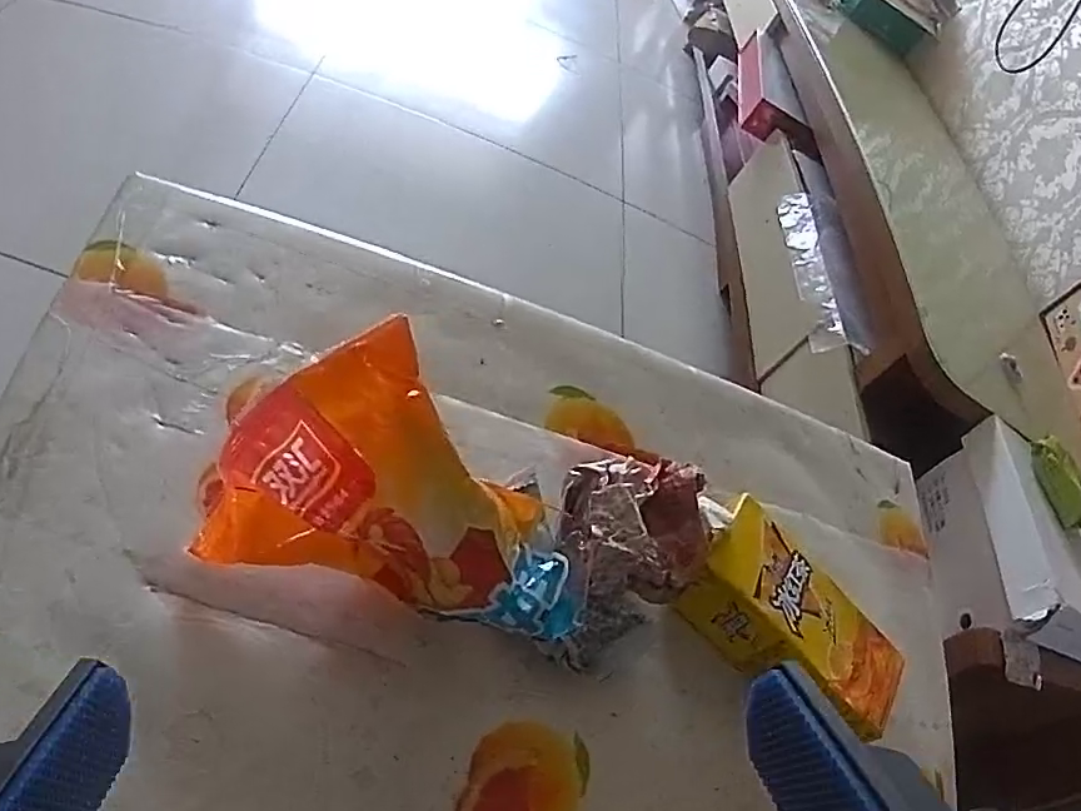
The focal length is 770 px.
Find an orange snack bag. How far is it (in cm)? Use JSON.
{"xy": [338, 469], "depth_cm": 25.1}
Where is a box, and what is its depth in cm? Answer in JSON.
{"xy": [762, 606], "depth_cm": 31.8}
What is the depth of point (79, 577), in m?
0.259
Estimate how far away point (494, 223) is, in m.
1.143
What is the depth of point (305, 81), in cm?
117.1
